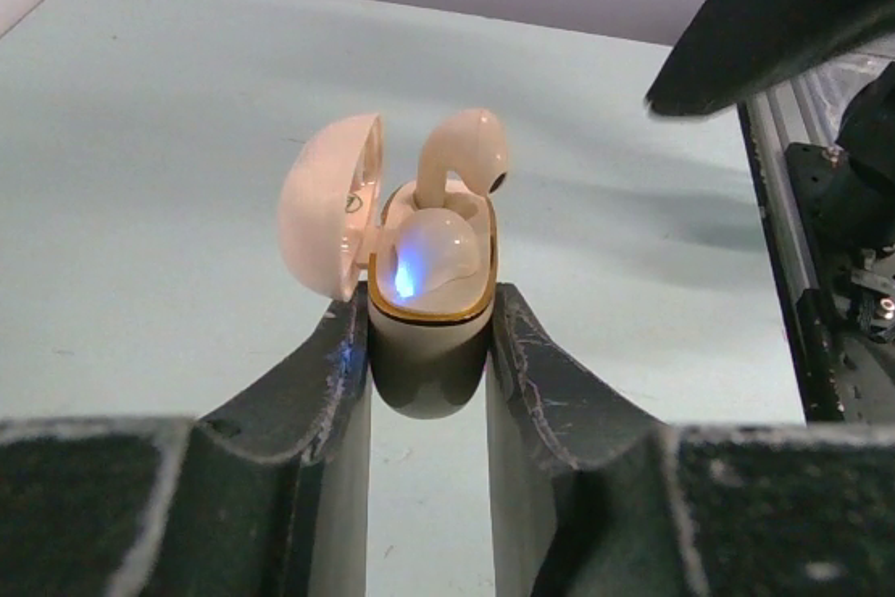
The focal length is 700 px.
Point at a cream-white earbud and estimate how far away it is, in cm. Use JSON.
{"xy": [468, 144], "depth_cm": 13.9}
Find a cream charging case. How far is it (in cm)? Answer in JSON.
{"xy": [429, 334], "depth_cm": 11.8}
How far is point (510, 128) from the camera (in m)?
0.621
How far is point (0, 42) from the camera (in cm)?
64.7
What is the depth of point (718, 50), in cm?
14.1
